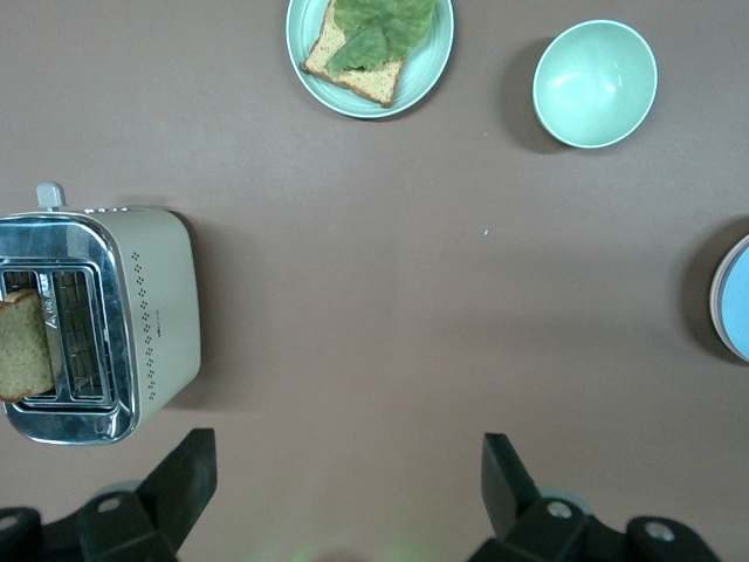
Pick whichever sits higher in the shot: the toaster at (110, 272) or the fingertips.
the toaster at (110, 272)
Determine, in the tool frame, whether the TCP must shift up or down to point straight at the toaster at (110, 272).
up
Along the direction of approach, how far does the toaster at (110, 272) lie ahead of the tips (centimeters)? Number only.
28.6
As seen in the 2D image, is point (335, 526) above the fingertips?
no
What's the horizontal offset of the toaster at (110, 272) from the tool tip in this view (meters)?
0.255 left
